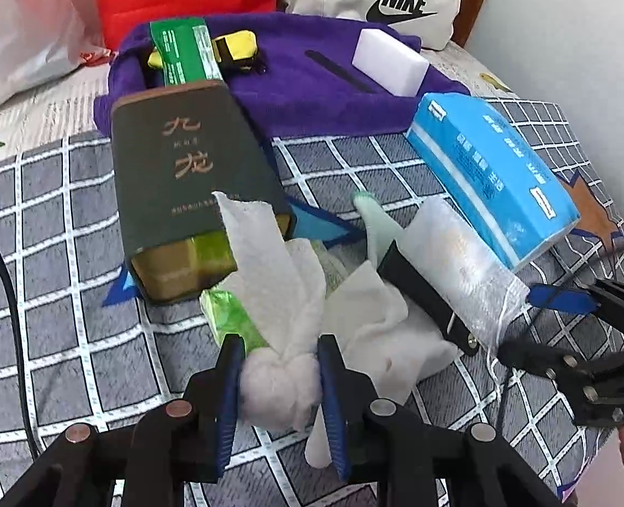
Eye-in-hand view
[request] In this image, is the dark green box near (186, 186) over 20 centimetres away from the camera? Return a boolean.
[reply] false
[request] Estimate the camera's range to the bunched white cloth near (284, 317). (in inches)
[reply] Maybe 4.7 inches.
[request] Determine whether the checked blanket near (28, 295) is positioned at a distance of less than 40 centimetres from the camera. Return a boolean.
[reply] true
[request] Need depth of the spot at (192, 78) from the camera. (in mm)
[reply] That's 251 millimetres.
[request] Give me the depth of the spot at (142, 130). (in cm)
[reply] The spot at (142, 130) sits about 15.6 centimetres away.
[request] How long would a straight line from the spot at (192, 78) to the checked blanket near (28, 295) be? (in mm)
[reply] They're about 219 millimetres apart.
